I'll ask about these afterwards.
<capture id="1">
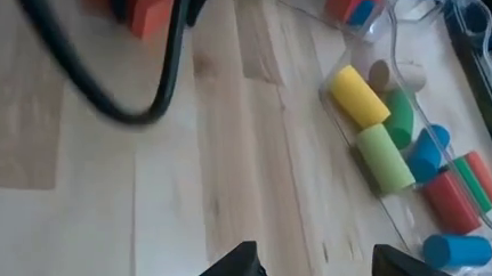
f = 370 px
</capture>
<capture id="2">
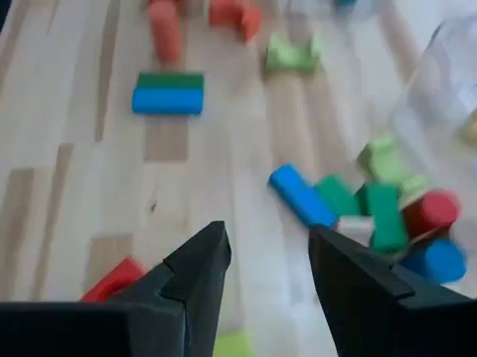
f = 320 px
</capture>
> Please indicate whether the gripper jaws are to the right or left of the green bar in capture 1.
left
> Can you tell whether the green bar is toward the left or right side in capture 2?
left
